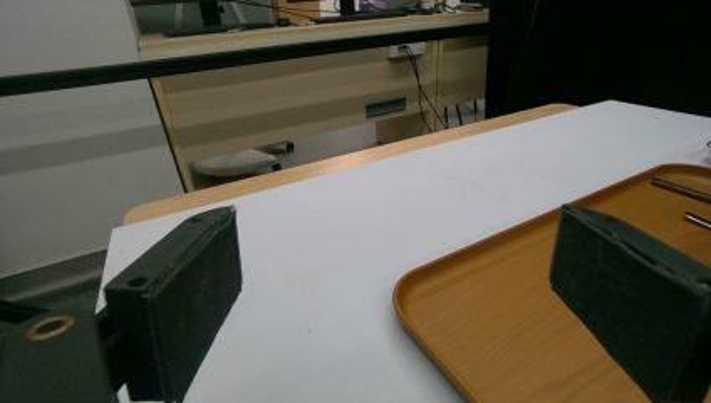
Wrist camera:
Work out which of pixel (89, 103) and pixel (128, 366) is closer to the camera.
Pixel (128, 366).

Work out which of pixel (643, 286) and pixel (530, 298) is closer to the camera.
Pixel (643, 286).

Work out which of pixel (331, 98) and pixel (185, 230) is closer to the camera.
Pixel (185, 230).

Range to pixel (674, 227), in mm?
About 301 mm.

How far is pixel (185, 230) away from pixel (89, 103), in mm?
About 1326 mm.

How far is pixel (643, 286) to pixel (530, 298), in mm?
About 196 mm.

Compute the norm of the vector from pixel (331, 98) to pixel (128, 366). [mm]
About 1472 mm.

